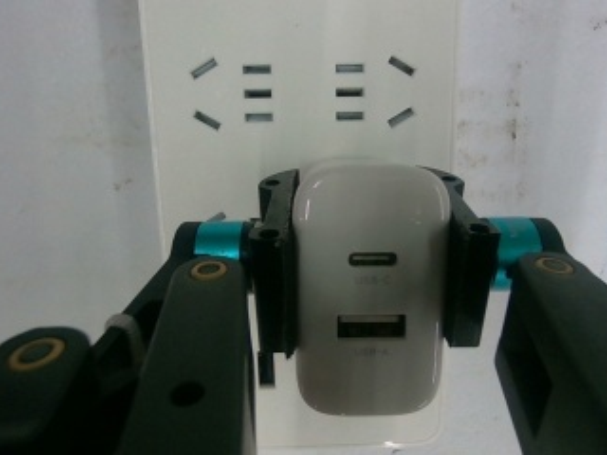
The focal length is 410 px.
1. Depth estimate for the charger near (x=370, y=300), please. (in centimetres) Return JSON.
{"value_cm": 9.3}
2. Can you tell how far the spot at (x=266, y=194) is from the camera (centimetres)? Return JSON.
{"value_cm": 10.6}
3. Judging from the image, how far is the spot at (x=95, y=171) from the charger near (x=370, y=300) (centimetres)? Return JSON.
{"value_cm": 10.7}
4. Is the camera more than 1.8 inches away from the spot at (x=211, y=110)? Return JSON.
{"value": true}
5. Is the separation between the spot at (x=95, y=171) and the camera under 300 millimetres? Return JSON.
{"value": true}
